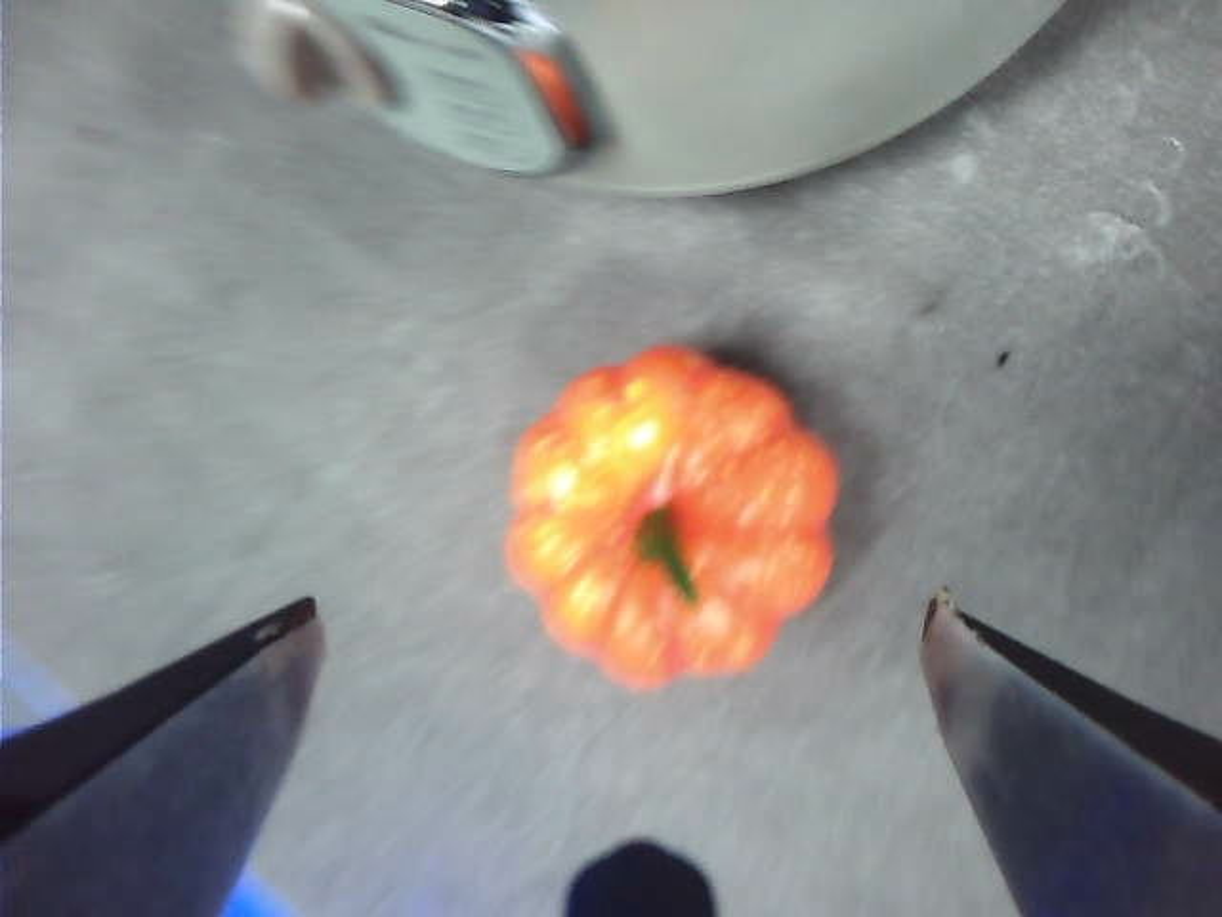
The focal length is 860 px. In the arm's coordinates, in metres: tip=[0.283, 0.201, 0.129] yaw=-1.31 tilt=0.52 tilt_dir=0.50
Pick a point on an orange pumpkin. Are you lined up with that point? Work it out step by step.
Orange pumpkin: pixel (669, 539)
Spot straight below the gripper: (663, 605)
Gap right in the image ≈ 0.002 m
Gap up in the image ≈ 0.015 m
Image right, in the arm's axes = (cos(yaw), sin(yaw)) = (cos(-1.31), sin(-1.31)) = (0.258, -0.966)
Image up, in the arm's axes = (-sin(yaw), cos(yaw)) = (0.966, 0.258)
Move = gap right × image right + gap up × image up = 0.002 × (0.258, -0.966) + 0.015 × (0.966, 0.258) = (0.015, 0.002) m
Goal = tip + move = (0.283, 0.201) + (0.015, 0.002) = (0.298, 0.203) m
Length of the move = √(0.015² + 0.002²) = 0.015 m
Lined up (within 0.02 m)? 0.015 < 0.02, so yes
